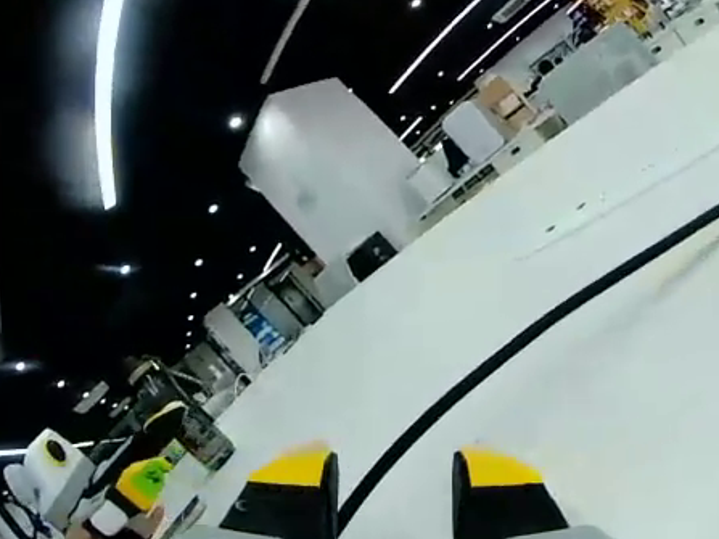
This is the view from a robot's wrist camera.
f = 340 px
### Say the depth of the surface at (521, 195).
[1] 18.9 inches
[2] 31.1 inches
1

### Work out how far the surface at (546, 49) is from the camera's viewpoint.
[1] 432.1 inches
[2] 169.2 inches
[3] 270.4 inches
2

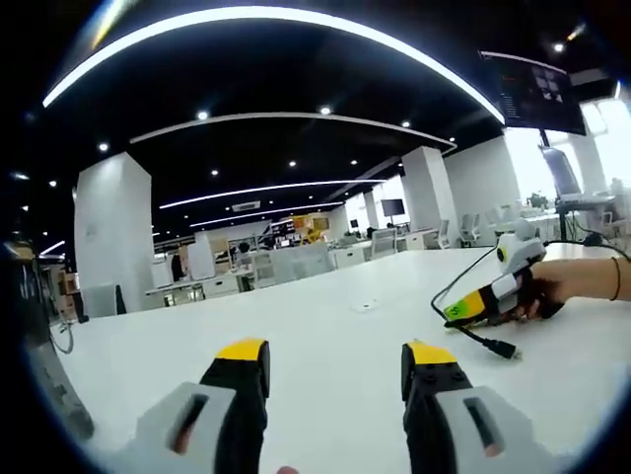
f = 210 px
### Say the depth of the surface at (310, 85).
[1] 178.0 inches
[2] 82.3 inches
2

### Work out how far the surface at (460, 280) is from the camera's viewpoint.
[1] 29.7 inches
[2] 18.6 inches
2

